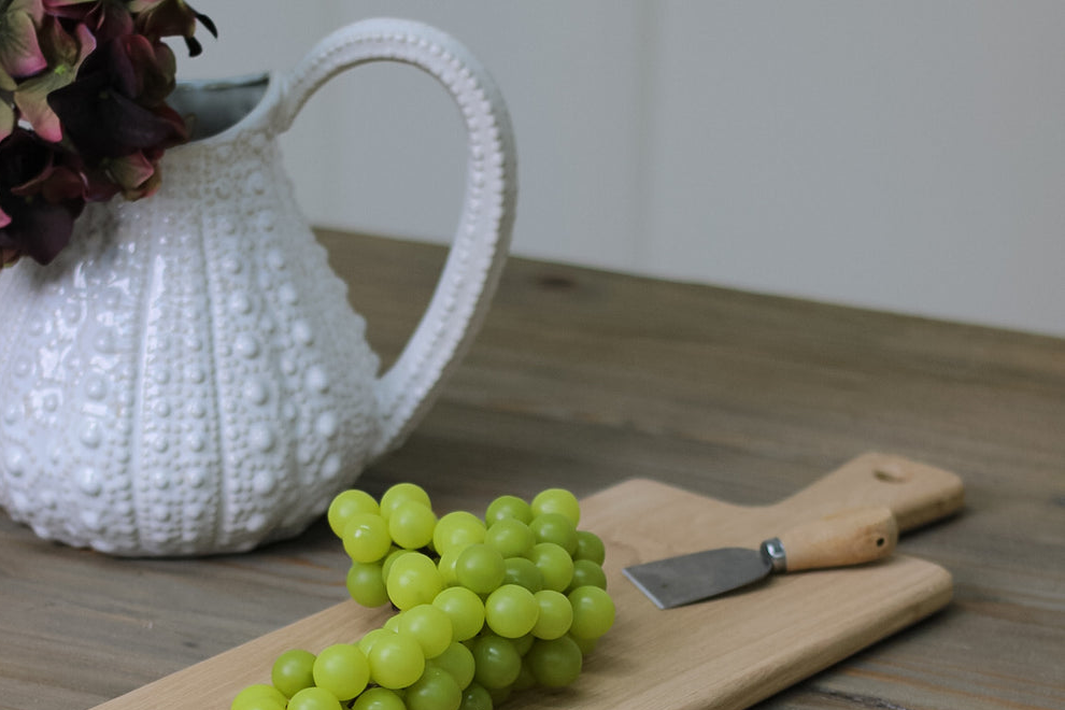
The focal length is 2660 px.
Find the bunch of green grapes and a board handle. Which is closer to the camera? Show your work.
Bunch of green grapes: pixel (428, 639), depth ≈ 93.1 cm
Board handle: pixel (879, 492), depth ≈ 115.8 cm
Compare the depths: 93.1 < 115.8
Closer: bunch of green grapes
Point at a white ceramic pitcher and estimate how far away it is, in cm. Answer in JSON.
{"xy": [217, 334], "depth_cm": 106.7}
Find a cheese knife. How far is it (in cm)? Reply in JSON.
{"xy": [771, 557], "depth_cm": 107.8}
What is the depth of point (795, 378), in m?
1.34
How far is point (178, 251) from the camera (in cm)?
106.6
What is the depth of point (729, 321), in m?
1.42
